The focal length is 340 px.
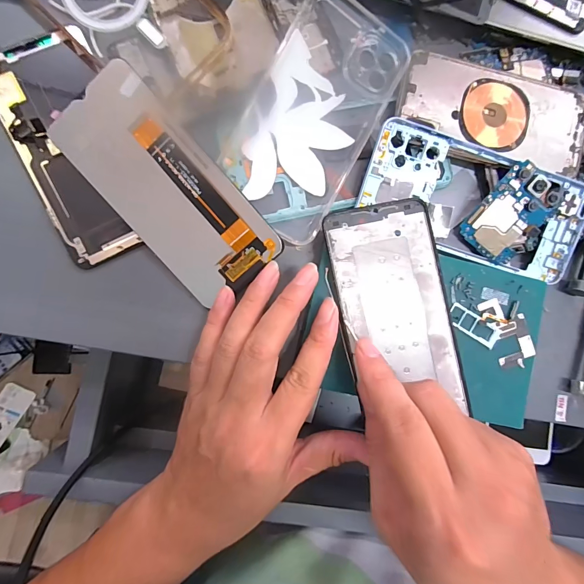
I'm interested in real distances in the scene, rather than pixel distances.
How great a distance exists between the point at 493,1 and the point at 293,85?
0.535ft

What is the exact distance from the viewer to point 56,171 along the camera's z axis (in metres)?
0.23

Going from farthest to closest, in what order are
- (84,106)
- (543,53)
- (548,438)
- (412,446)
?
1. (548,438)
2. (543,53)
3. (84,106)
4. (412,446)

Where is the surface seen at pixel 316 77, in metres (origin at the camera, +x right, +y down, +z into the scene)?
(0.017, -0.148, 0.227)

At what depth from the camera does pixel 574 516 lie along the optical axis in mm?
356

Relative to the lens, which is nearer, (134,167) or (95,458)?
(134,167)

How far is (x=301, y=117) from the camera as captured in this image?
0.757ft

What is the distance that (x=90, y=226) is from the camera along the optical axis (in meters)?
0.23

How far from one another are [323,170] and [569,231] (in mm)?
190

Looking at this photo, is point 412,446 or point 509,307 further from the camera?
point 509,307

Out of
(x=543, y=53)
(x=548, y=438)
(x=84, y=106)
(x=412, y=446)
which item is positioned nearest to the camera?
(x=412, y=446)

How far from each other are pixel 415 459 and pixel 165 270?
186 mm

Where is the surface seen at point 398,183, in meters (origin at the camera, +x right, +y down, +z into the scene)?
(0.077, -0.078, 0.237)

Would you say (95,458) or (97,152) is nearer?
(97,152)

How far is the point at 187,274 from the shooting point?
23.3cm

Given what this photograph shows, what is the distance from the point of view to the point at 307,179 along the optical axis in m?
0.24

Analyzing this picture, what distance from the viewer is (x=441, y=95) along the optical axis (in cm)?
23.3

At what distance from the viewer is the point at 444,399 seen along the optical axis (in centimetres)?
17.4

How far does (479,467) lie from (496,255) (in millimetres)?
155

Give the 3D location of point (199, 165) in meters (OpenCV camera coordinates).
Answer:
(-0.059, -0.082, 0.219)

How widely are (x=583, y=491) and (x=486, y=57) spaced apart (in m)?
0.44

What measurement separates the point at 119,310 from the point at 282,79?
0.19 metres

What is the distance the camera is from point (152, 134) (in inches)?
8.58
